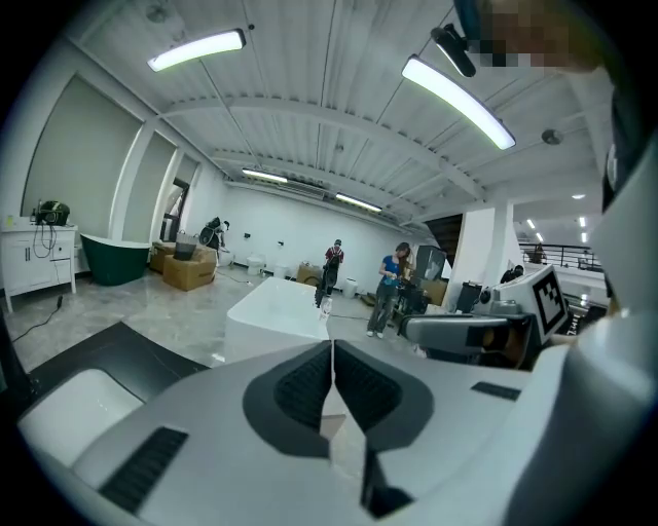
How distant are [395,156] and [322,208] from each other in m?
2.78

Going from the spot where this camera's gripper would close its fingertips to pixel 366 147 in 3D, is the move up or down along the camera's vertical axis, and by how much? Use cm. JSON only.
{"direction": "up", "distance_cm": 186.1}

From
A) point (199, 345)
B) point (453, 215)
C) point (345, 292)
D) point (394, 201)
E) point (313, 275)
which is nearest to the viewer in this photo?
point (199, 345)

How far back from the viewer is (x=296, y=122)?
1.77 metres

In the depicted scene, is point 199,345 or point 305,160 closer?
point 199,345

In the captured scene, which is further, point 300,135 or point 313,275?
point 313,275

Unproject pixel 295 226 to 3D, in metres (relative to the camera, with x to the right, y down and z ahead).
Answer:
(-1.017, -1.150, 4.487)

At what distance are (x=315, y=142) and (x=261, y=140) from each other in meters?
1.06

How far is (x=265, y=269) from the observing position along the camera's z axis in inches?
177.50

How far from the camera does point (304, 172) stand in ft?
10.00

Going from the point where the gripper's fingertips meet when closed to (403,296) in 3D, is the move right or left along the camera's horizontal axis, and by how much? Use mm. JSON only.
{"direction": "right", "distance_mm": 1493}

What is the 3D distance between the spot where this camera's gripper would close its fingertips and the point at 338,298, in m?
4.20

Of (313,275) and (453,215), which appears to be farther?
(313,275)

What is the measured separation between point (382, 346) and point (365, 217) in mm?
3457

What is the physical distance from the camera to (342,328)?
2.53 m

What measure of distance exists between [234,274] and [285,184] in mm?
2760

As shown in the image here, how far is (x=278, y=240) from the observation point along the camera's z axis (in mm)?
4482

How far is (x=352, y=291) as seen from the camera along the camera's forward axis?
4.59 m

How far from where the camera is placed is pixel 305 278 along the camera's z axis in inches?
155.71

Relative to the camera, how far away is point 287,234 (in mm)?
4487

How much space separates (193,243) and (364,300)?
4270 millimetres

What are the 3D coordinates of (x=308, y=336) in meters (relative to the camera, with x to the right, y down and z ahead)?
(-0.139, 0.482, 0.983)

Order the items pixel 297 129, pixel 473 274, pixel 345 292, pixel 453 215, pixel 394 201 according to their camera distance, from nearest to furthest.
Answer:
pixel 297 129
pixel 473 274
pixel 453 215
pixel 394 201
pixel 345 292

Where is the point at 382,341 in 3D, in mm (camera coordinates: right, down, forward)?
(872, 1259, 2320)

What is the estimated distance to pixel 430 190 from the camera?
8.376 ft

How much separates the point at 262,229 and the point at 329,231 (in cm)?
202.7

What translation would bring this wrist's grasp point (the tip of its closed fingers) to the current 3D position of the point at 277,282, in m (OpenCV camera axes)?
(-0.740, 0.184, 1.978)
